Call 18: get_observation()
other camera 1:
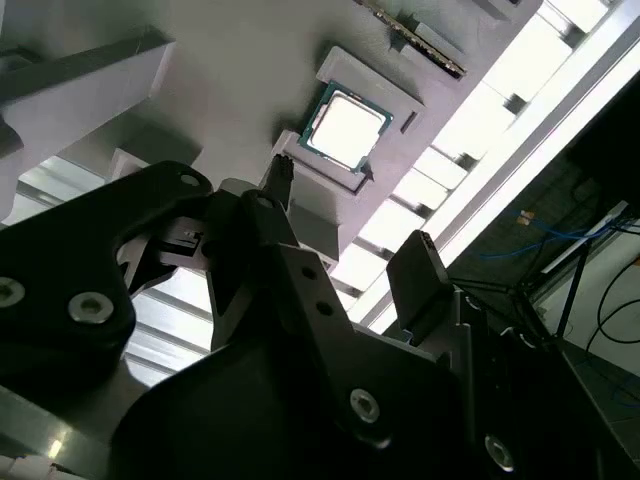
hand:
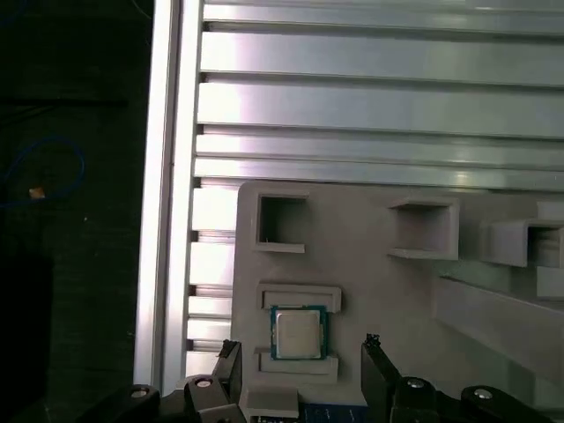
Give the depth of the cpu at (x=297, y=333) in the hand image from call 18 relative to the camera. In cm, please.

roughly 23.4 cm

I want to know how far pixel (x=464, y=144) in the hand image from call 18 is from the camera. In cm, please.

roughly 26.1 cm

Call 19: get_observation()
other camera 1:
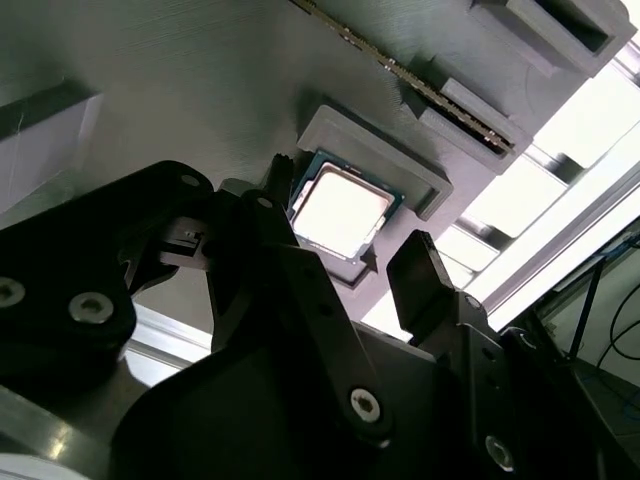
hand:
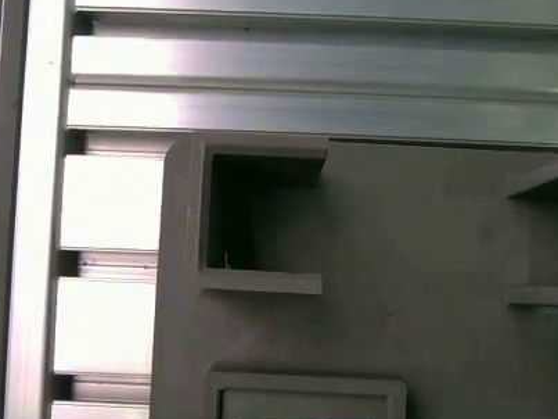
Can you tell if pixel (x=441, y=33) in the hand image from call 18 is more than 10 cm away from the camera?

yes

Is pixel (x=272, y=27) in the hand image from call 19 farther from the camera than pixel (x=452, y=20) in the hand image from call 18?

no

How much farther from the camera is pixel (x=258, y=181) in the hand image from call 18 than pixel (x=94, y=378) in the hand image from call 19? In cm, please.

8.5 cm

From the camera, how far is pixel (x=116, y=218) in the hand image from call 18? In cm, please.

roughly 111.3 cm

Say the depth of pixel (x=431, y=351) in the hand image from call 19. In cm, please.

roughly 16.6 cm

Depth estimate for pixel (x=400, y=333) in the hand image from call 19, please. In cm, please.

roughly 16.7 cm

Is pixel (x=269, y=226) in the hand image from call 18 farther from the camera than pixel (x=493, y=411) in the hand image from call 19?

yes

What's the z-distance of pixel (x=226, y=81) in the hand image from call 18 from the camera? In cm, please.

roughly 26.6 cm

